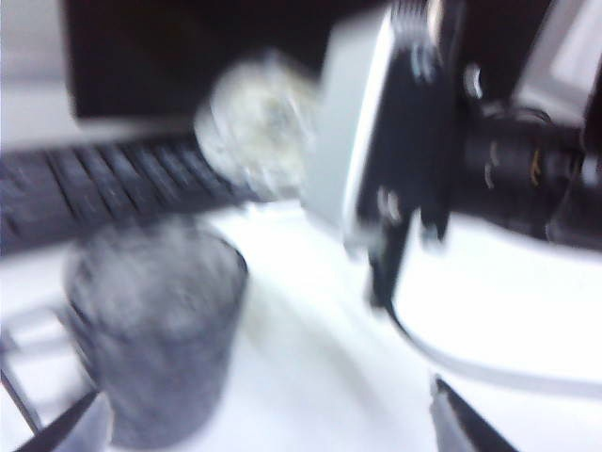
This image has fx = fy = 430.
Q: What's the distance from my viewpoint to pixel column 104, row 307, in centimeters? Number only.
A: 20.3
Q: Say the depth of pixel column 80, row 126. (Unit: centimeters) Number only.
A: 40.0
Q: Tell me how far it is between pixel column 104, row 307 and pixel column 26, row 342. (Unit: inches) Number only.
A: 3.5
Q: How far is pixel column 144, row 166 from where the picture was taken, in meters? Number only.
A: 0.388
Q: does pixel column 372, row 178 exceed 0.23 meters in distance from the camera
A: nope
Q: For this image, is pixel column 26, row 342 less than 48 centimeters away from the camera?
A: yep
